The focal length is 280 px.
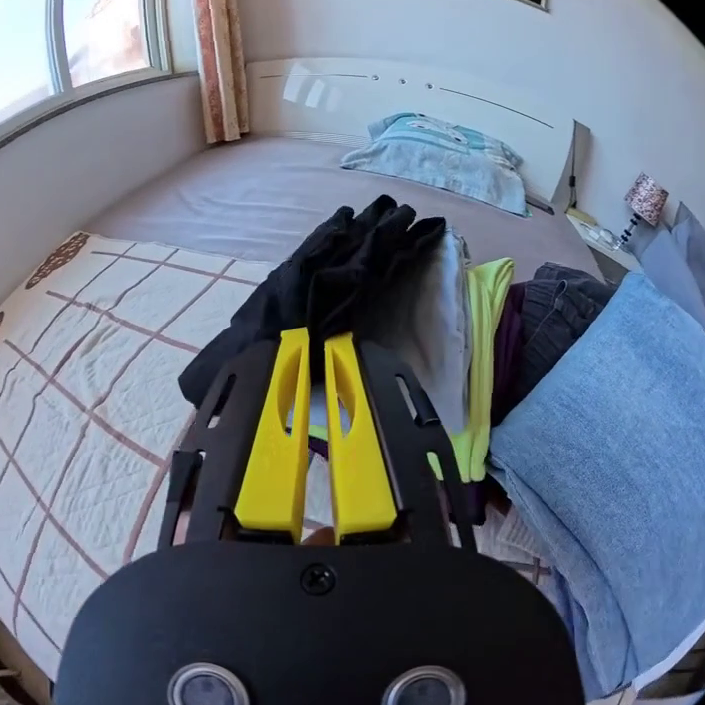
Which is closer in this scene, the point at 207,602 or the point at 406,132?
the point at 207,602

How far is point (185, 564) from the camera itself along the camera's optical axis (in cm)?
3.9

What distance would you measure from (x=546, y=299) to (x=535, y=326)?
4.9 cm

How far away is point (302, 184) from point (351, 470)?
1.03 metres

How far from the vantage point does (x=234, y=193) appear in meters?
0.81

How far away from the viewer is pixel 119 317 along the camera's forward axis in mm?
439

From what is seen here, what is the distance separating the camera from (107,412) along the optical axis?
0.32 m

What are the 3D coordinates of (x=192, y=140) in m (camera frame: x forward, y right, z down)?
(1.084, -0.808, -1.146)

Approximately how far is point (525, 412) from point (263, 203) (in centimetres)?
85.3

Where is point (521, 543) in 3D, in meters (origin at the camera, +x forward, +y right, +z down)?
(0.282, 0.233, 0.246)

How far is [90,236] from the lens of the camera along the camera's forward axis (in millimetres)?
638

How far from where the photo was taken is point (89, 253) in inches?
22.68

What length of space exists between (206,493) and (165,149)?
1.61 metres

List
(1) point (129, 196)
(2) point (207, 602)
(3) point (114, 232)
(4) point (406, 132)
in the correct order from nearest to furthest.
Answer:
1. (2) point (207, 602)
2. (3) point (114, 232)
3. (1) point (129, 196)
4. (4) point (406, 132)

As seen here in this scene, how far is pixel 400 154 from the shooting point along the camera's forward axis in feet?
3.35

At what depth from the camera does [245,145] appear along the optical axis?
121.4cm

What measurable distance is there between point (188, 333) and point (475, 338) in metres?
0.44

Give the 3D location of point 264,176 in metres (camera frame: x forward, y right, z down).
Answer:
(0.914, -0.318, -0.673)

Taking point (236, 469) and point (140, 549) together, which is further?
point (140, 549)

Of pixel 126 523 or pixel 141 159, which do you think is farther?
pixel 141 159

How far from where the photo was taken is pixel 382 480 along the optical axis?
0.07m

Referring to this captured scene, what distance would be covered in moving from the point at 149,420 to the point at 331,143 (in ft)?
5.17

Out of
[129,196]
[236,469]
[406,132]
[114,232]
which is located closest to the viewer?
[236,469]
